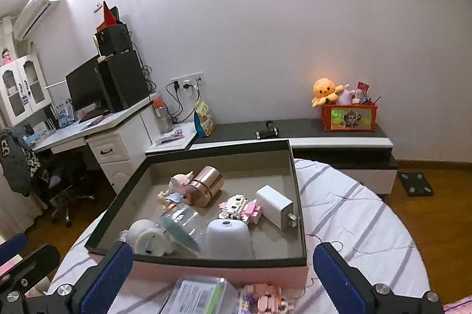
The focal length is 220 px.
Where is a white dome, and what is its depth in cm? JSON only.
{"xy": [227, 239], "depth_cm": 22.8}
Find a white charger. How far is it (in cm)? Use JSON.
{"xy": [275, 202], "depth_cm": 26.4}
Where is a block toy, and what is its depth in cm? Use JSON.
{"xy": [238, 207], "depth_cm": 28.9}
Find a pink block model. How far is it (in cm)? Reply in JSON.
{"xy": [259, 307], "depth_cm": 17.9}
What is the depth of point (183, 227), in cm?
25.4
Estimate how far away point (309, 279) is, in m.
0.209
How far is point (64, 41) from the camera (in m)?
1.296
